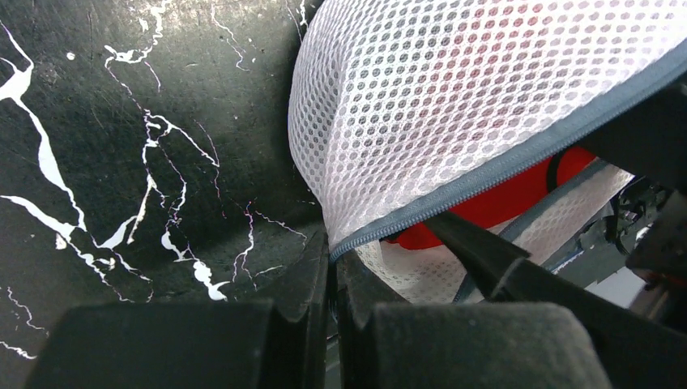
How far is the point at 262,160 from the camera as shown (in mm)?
190

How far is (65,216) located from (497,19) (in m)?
0.192

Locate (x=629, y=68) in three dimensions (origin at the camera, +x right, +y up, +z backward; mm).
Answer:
(76, 34, -90)

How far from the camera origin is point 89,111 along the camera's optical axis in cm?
15.1

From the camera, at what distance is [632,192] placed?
356 mm

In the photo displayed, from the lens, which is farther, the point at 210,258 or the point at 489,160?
the point at 210,258

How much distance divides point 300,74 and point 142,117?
3.00 inches

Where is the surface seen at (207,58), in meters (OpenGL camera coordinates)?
(-0.061, 0.066, -0.165)

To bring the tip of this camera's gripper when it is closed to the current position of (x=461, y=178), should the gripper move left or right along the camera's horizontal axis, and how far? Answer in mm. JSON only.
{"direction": "right", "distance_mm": 37}

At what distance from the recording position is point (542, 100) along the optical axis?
0.095m

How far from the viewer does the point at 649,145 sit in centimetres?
12.4

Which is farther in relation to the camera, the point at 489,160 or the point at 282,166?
the point at 282,166

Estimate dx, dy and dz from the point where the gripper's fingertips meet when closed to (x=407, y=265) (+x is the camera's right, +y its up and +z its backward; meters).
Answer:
(0.034, -0.013, -0.009)

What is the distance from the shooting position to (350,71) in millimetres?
120

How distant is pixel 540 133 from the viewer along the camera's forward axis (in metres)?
0.094

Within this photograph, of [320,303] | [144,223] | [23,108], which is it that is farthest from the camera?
[144,223]

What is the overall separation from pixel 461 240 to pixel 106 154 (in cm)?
15.7

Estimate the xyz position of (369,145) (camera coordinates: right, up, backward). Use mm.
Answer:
(10, 17, -116)

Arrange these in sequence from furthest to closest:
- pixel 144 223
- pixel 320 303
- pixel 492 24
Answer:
1. pixel 144 223
2. pixel 492 24
3. pixel 320 303

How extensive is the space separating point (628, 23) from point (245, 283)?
20.0 centimetres

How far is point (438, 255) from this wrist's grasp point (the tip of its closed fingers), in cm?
5.1

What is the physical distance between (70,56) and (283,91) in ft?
0.301

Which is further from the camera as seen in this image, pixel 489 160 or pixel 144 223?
pixel 144 223

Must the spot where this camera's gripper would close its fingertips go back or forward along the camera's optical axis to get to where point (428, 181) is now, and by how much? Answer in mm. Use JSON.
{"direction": "back", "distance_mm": 49}

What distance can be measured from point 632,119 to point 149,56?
0.193 m

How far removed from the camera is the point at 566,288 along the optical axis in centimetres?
9.7

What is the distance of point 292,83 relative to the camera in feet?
0.561
